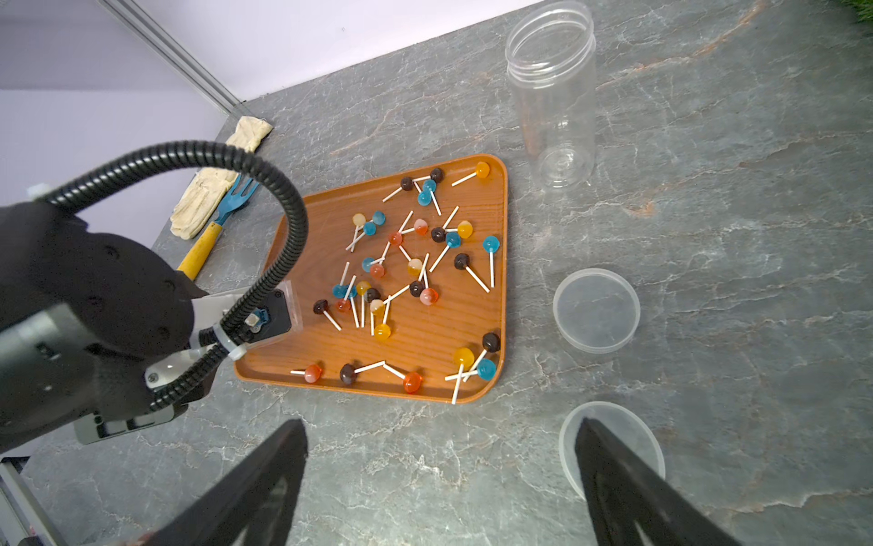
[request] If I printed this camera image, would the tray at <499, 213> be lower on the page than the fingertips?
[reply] No
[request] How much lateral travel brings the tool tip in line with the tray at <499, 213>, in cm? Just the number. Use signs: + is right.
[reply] 5.5
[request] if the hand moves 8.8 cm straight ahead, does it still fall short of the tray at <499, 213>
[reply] Yes
